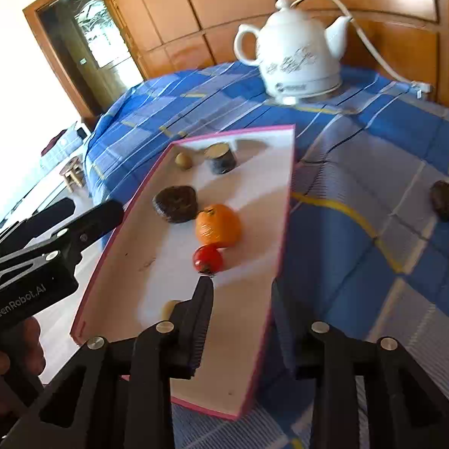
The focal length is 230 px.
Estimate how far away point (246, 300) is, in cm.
18.1
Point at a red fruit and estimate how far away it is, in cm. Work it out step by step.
Position in the image: (208, 258)
Endpoints: (193, 262), (222, 257)
Size in the image = √((222 - 193)² + (262 - 257)²) = 29 px
Actual size ≈ 2.5 cm
Distance from the camera = focal length × actual size / size in the image = 230 × 2.5 / 29 = 19.8 cm
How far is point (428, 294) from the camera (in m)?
0.139
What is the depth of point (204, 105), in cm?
44.5
